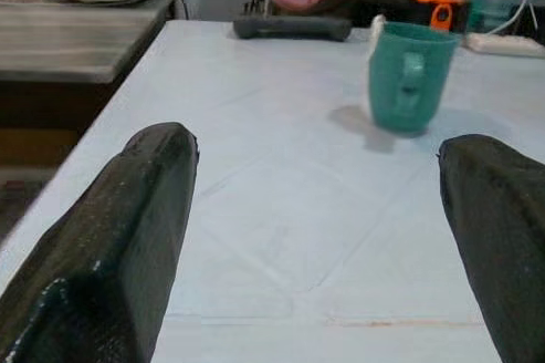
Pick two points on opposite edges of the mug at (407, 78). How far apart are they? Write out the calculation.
Actual size ~ 6.8 cm
Endpoints: (368, 71), (443, 85)
Apparent size = sqrt((443 - 368)**2 + (85 - 71)**2) = 76 px
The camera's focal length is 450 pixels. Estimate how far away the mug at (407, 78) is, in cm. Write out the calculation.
Distance from the camera = focal length * actual size / apparent size = 450 * 6.8 / 76 = 40.3 cm
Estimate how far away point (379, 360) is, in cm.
20.0
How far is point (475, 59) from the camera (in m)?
0.72
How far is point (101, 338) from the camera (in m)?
0.06
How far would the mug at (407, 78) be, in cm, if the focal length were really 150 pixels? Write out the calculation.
Distance from the camera = focal length * actual size / apparent size = 150 * 6.8 / 76 = 13.4 cm
